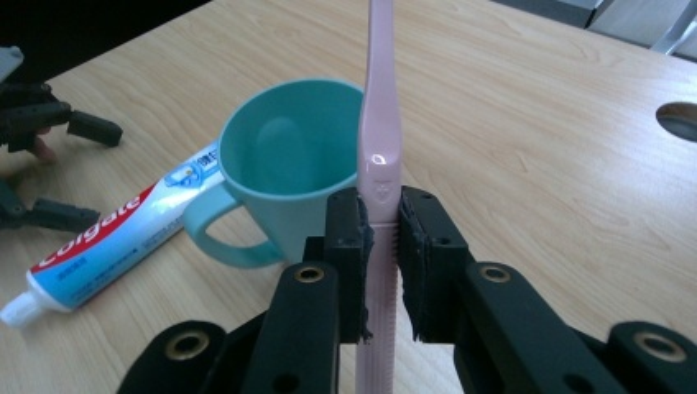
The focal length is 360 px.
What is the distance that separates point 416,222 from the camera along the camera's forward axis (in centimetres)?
8.4

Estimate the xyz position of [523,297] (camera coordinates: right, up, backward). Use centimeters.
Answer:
(3.1, -1.8, -6.3)

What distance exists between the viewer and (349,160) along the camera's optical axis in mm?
235

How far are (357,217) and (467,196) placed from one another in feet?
0.675

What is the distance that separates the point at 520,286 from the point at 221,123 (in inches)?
13.01

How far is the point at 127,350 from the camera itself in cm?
22.6

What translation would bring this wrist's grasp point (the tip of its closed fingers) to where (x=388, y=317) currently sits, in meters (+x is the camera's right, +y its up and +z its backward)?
(0.002, -0.027, 0.014)

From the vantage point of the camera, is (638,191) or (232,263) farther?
(638,191)

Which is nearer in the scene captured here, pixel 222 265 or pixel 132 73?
pixel 222 265

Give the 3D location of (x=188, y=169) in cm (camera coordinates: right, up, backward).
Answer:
(-12.5, 2.1, -28.0)

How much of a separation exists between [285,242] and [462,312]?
5.17 inches

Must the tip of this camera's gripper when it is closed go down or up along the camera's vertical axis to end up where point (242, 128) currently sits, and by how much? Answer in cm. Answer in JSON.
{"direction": "up", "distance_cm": 4.5}

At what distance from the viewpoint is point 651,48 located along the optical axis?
1.237 m

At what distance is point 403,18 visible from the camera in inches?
16.69

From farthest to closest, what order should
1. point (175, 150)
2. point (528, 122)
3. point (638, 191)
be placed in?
point (175, 150)
point (528, 122)
point (638, 191)

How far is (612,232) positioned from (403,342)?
0.533 ft

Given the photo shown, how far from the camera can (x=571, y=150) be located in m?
0.286

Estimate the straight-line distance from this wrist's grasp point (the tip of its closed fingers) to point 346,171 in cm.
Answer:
13.5

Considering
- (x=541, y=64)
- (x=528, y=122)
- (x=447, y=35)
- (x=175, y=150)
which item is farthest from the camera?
(x=447, y=35)

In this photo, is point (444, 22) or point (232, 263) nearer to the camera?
point (232, 263)

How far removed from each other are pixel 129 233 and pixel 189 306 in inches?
2.58

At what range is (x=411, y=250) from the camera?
82 millimetres

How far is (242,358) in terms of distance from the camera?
0.063 m

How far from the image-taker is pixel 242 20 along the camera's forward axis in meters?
0.458

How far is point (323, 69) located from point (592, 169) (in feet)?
0.872

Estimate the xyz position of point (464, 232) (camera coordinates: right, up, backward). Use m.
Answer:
(0.082, -0.025, -0.252)

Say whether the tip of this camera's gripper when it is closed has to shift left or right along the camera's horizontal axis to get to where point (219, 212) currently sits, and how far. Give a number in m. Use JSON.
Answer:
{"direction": "left", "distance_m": 0.070}
